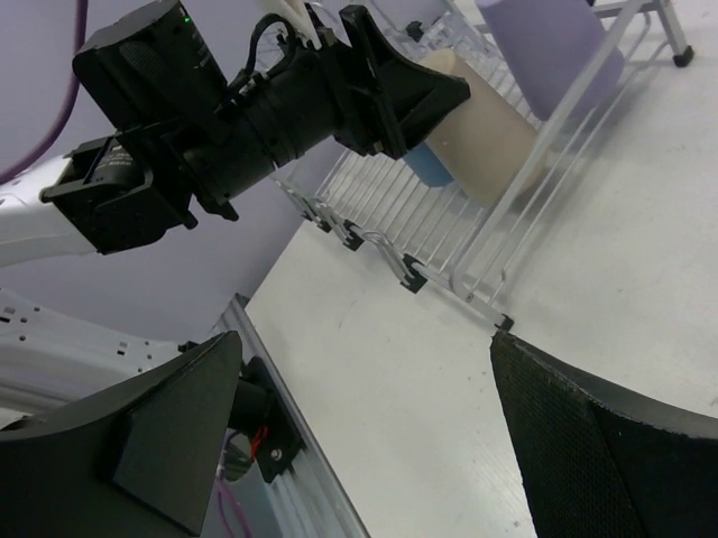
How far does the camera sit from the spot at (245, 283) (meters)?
Roughly 0.835 meters.
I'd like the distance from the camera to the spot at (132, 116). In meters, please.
Roughly 0.253 meters.
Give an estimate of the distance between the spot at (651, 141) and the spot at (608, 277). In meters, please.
Roughly 0.135 meters.
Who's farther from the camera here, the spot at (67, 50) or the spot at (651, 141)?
The spot at (67, 50).
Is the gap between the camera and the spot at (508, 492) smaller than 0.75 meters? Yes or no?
Yes.
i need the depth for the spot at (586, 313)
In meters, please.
Roughly 0.362 meters.
